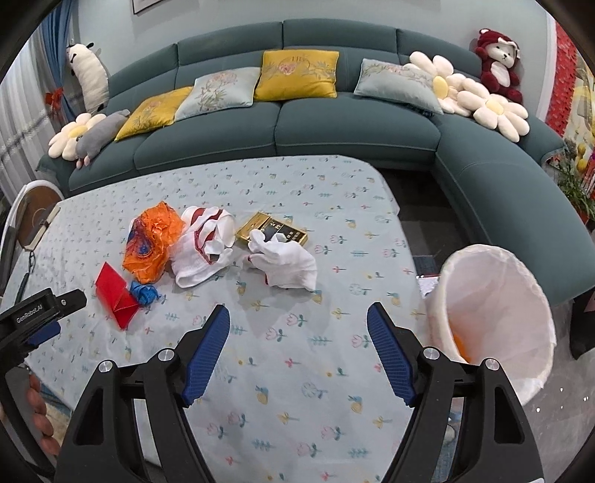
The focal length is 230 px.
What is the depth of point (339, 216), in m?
0.356
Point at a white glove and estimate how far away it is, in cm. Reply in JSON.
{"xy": [286, 260], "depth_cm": 23.4}
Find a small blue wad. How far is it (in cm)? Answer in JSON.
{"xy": [146, 293], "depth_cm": 26.2}
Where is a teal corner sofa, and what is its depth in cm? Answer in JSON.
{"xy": [335, 123], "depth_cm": 77.4}
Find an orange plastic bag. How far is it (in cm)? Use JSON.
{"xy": [150, 238], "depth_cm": 27.3}
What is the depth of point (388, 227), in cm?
33.5
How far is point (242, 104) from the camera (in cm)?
86.6
